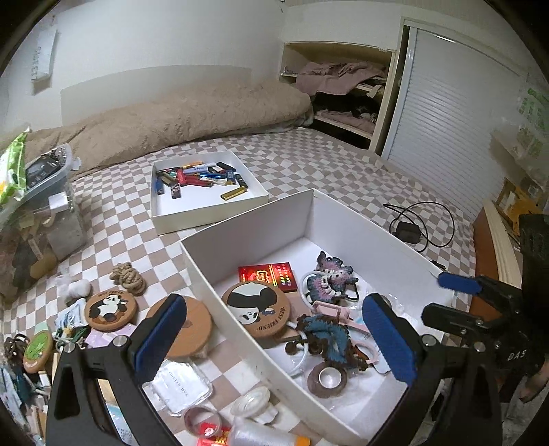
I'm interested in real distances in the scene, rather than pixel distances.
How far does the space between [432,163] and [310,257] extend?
87.1 cm

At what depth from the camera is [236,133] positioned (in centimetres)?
91.3

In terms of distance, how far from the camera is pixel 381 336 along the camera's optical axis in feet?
0.271

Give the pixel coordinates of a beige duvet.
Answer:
(172,117)

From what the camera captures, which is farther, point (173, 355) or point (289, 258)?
point (289, 258)

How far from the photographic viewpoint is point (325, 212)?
1.266ft

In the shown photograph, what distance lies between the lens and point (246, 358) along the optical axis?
21.4 centimetres

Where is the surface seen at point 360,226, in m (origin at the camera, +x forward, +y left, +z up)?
(0.335, -0.150, 0.014)

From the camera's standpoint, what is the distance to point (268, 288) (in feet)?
0.996

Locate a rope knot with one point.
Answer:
(129, 278)

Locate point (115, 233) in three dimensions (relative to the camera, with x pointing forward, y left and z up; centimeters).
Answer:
(38.7, 36.1, 0.3)

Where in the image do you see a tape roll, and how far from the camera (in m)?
[326,376], 0.210 m

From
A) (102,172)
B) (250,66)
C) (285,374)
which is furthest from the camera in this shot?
(250,66)

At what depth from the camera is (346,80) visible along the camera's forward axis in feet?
2.913

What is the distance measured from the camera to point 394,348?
70 millimetres

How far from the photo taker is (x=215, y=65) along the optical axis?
90.3 centimetres

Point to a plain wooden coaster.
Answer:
[187,326]

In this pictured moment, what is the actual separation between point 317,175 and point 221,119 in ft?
1.668

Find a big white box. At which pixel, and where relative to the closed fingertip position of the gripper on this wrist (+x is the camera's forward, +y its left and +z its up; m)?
(247, 220), offset (0.183, 0.036, 0.057)

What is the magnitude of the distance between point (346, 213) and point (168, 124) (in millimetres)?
778

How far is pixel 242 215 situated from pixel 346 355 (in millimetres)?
232

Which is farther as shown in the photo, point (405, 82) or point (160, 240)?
point (405, 82)

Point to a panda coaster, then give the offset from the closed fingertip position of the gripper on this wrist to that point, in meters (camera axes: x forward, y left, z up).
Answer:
[256, 307], offset (0.143, 0.021, -0.063)
